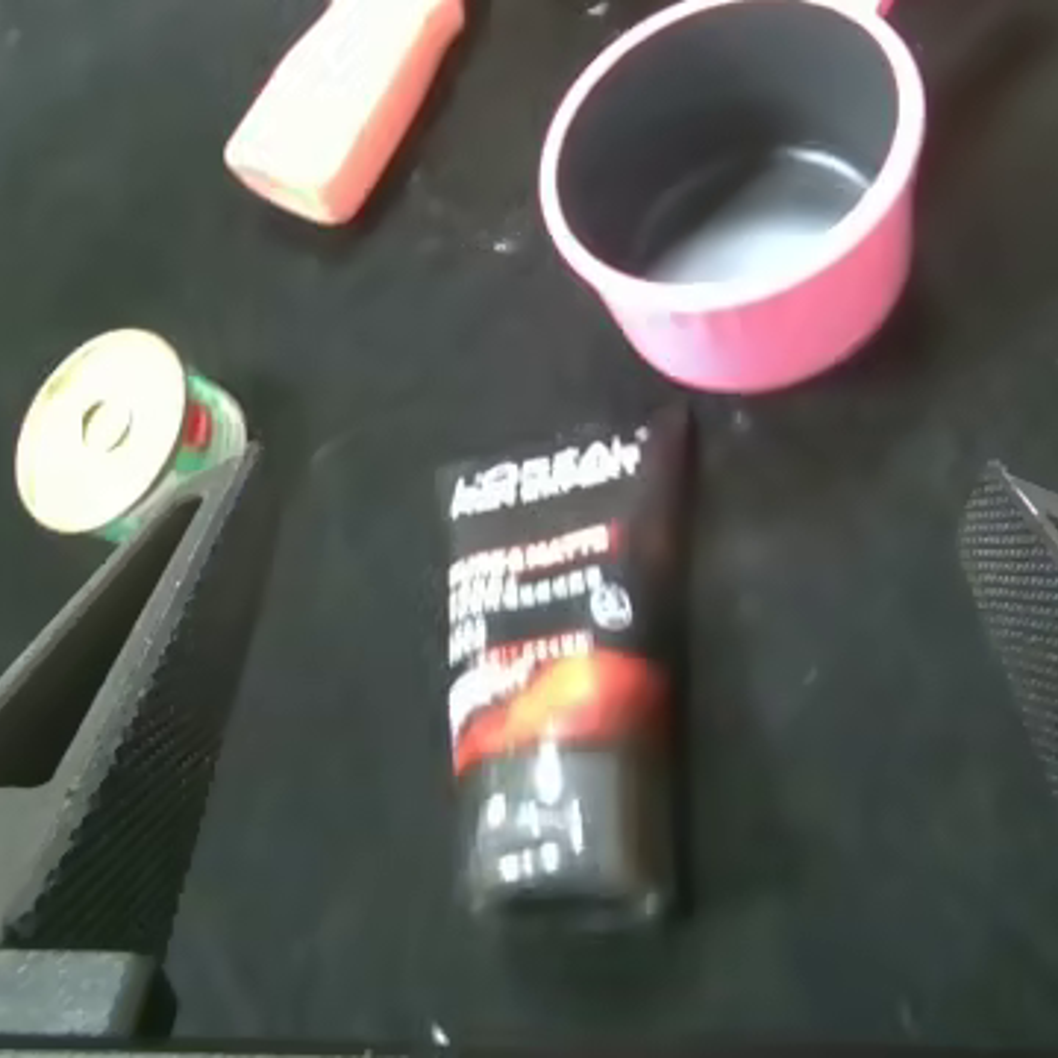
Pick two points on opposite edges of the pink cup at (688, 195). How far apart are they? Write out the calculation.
Physical size ≈ 8.4 cm
Edge pixels: (542, 195), (909, 195)
Size in the image = 909 − 542 = 367 px
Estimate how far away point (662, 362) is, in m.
0.256
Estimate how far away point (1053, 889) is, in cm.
19.8
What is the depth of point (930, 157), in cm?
25.8
